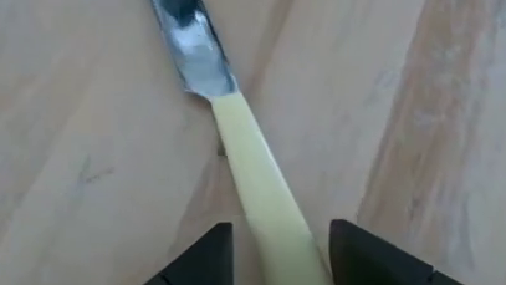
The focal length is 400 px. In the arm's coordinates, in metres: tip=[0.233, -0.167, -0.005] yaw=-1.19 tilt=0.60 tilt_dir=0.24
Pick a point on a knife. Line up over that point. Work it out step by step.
Knife: pixel (256, 186)
Going straight down, the gripper lands at: (274, 236)
Error right in the picture ≈ -0.005 m
Error up in the picture ≈ 0.015 m
Picture right, in the arm's axes = (cos(yaw), sin(yaw)) = (cos(-1.19), sin(-1.19)) = (0.372, -0.928)
Picture up, in the arm's axes = (-sin(yaw), cos(yaw)) = (0.928, 0.372)
Move = error right × picture right + error up × picture up = -0.005 × (0.372, -0.928) + 0.015 × (0.928, 0.372) = (0.012, 0.010) m
New position = tip + move = (0.233, -0.167) + (0.012, 0.010) = (0.245, -0.157) m
Length of the move = √(0.012² + 0.010²) = 0.016 m
Lined up before the move (within 0.02 m)? 0.016 < 0.02, so yes
